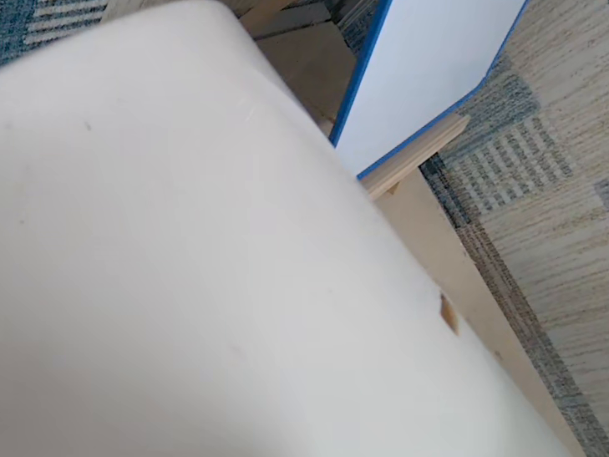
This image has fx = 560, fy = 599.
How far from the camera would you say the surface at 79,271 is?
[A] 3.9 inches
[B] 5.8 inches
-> A
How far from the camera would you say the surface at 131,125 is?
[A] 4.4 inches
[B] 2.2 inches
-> A
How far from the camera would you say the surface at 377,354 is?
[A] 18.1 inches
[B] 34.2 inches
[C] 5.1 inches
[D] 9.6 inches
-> C
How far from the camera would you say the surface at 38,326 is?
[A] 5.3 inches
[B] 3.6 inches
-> B
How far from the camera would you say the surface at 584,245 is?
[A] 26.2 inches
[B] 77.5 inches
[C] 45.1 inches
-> A
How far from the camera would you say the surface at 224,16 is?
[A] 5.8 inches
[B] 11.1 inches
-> A
